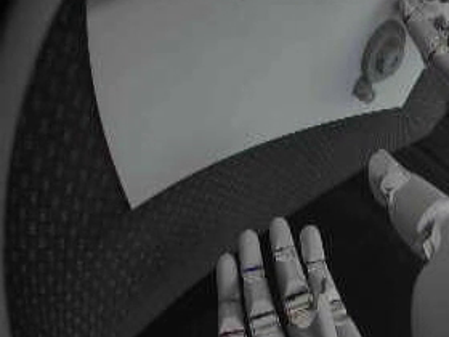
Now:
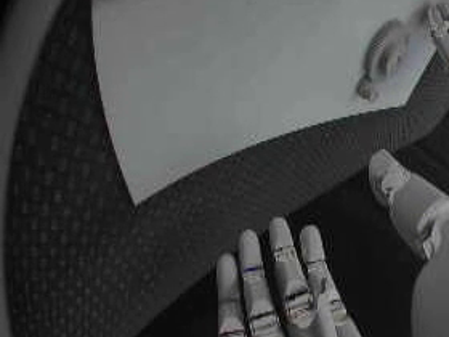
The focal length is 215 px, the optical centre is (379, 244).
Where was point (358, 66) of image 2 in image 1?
[354, 68]
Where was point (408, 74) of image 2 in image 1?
[405, 75]
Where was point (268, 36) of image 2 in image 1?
[265, 39]
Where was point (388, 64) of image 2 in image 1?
[385, 66]
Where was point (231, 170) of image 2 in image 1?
[229, 172]
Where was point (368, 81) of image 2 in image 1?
[364, 82]
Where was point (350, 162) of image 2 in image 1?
[349, 163]
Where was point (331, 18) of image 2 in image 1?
[327, 20]
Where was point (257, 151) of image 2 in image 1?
[255, 153]
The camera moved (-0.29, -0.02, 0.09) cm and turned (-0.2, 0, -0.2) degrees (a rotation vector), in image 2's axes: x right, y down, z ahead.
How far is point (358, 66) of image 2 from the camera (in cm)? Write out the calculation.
Same point in image 1: (354, 68)
Lens distortion: too large to triangulate
Depth by eye ≈ 19.2 cm
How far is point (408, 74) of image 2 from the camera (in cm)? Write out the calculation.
Same point in image 1: (405, 75)
Lens distortion: too large to triangulate
Depth by eye ≈ 28.6 cm
